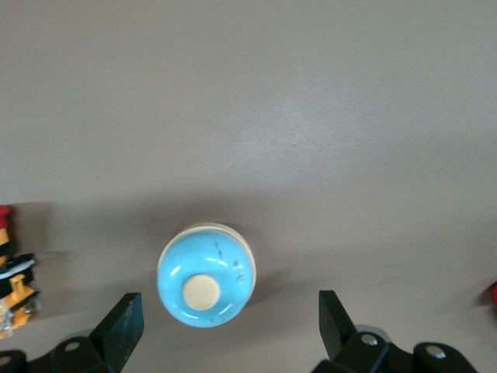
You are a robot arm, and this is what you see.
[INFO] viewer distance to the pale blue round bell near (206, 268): 17 cm
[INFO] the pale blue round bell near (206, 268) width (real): 6 cm
